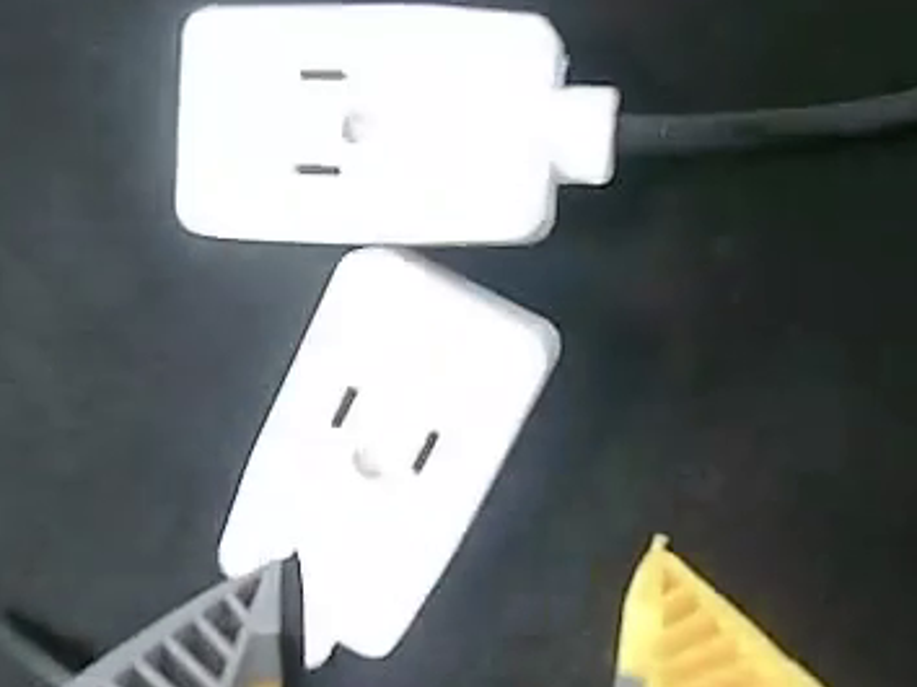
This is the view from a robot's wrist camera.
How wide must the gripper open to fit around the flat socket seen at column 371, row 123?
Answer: Somewhere near 3.1 cm.
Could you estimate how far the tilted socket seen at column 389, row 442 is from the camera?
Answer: It's 15.3 cm away.
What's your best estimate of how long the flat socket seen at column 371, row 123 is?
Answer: I'd guess 5.9 cm.
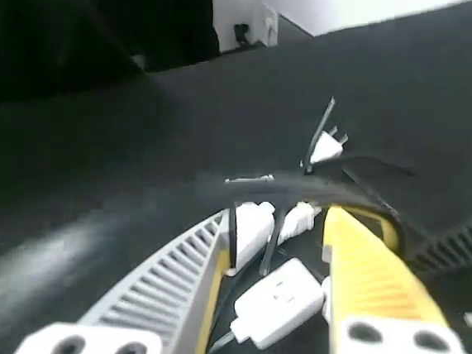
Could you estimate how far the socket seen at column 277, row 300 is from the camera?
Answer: It's 22.3 cm away.
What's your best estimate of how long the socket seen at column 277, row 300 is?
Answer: I'd guess 5.8 cm.
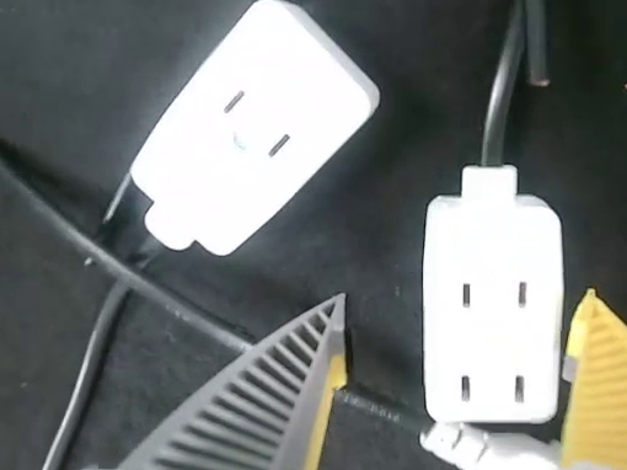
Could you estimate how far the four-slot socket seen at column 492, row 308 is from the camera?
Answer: It's 11.5 cm away.
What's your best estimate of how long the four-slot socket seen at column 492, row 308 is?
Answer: I'd guess 5.5 cm.
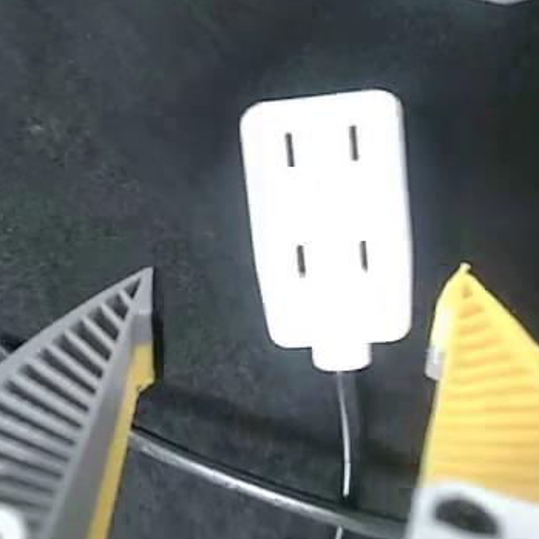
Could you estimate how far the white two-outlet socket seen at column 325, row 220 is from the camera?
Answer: It's 12.4 cm away.
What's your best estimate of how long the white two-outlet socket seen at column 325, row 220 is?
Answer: I'd guess 4.8 cm.
